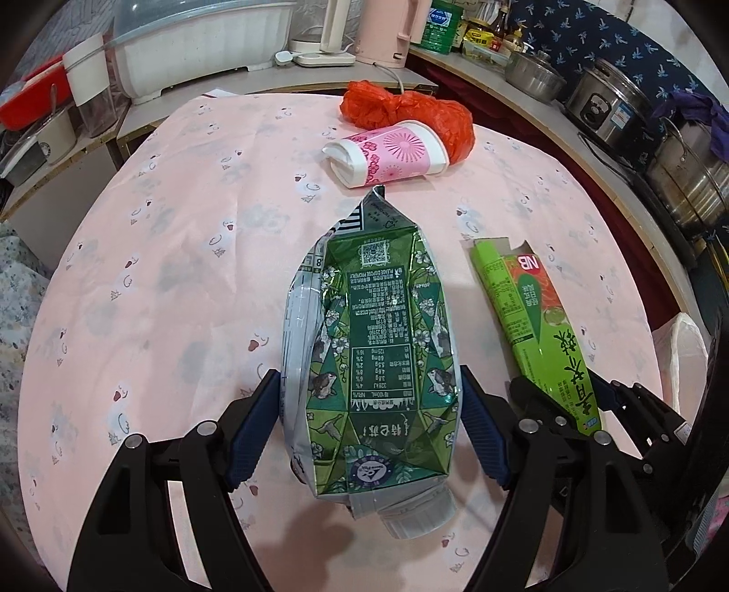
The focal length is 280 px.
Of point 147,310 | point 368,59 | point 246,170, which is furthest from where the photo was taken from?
point 368,59

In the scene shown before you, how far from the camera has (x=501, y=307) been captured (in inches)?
6.88

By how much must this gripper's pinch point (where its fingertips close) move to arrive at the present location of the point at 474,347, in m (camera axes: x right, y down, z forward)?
(0.071, -0.001, 0.040)

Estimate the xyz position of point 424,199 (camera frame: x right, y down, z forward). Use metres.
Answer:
(0.052, -0.084, 0.233)

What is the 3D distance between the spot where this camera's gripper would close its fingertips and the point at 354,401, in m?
0.030

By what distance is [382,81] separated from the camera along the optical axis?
0.467 m

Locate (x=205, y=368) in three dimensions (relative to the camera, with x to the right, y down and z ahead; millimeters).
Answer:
(-91, 42, 138)

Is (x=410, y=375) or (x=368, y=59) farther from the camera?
(x=368, y=59)

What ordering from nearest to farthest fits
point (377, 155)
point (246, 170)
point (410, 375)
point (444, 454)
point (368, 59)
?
point (444, 454)
point (410, 375)
point (377, 155)
point (246, 170)
point (368, 59)

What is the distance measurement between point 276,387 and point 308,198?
0.157 metres

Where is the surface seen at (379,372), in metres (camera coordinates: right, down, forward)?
(0.005, 0.030, 0.108)

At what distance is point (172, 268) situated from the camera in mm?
164

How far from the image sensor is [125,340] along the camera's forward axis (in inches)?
5.24

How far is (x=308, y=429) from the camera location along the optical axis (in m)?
0.093

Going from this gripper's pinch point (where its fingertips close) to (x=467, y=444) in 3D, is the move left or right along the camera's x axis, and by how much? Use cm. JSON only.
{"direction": "right", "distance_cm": 6.0}

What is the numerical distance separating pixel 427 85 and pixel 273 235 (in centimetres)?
59.7

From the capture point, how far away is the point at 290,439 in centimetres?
9.3

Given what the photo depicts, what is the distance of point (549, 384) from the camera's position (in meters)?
0.144

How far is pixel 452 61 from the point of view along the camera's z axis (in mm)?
540

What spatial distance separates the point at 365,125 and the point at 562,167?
0.355 m

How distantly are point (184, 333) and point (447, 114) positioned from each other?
0.275m

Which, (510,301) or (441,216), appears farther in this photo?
(441,216)

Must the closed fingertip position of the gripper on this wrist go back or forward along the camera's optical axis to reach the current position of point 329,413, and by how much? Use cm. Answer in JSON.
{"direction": "back", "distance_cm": 3.3}

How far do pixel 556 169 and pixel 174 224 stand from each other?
0.508 meters

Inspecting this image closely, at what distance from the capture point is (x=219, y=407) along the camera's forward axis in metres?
0.129

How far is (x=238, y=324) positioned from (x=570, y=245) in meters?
0.329

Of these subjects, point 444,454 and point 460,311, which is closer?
point 444,454
